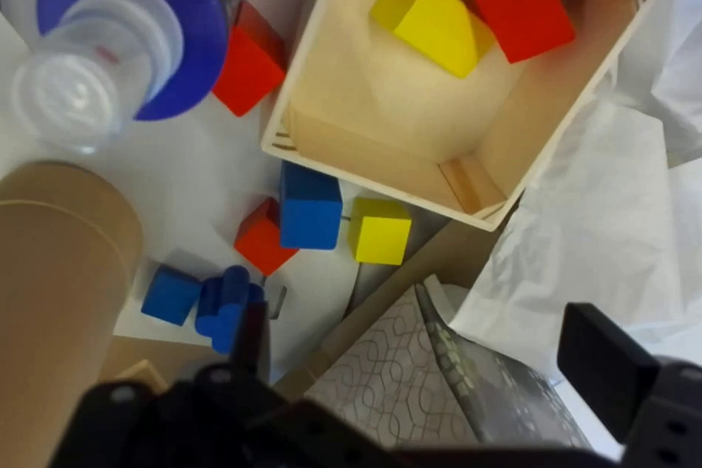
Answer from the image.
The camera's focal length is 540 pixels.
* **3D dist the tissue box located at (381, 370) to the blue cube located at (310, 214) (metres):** 0.100
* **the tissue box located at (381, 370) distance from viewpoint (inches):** 12.0
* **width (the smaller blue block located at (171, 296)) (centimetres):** 3.2
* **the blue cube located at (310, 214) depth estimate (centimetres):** 26.7
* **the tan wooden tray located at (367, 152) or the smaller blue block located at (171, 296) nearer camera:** tan wooden tray
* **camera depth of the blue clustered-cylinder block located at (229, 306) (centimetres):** 33.3
